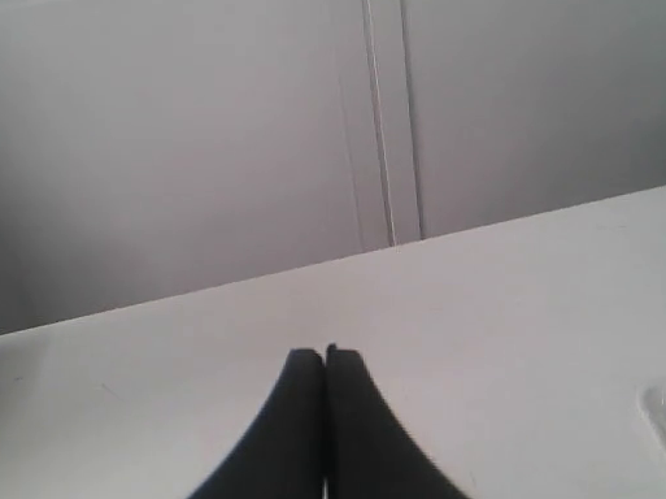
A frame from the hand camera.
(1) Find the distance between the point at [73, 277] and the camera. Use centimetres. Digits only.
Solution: 116.6
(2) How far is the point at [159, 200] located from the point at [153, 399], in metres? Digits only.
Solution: 0.603
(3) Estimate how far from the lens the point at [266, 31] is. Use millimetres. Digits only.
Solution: 1043
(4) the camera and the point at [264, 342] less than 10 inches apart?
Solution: No
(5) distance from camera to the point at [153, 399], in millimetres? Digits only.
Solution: 591
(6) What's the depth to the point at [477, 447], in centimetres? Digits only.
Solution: 48.7
